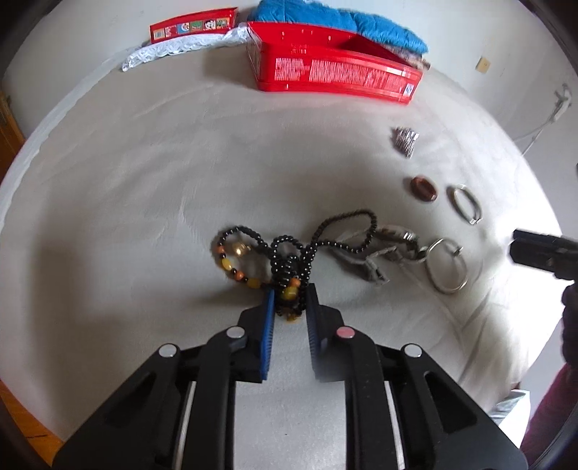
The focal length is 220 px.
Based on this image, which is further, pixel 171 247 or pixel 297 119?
pixel 297 119

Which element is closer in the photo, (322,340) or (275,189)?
(322,340)

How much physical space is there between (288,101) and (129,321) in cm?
26.2

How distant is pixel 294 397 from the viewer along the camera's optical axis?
0.334ft

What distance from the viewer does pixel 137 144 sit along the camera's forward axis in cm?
17.2

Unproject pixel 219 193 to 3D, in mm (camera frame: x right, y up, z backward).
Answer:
(-51, 32, -154)

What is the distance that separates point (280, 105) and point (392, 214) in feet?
0.546

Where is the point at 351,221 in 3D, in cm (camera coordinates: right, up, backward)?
(4.5, 1.2, -15.7)

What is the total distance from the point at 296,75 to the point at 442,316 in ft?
0.955

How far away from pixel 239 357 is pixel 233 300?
0.056 m

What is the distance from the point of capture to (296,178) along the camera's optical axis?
169 mm

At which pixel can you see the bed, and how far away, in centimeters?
(145, 181), 15.3 centimeters

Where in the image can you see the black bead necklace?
(289, 253)

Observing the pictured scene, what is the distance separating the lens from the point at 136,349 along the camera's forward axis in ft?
0.327

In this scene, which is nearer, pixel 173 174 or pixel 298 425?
pixel 298 425

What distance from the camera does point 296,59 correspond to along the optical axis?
19.8 cm

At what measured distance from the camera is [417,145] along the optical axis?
0.221m

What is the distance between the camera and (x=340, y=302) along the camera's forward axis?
0.426 feet

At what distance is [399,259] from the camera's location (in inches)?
5.55
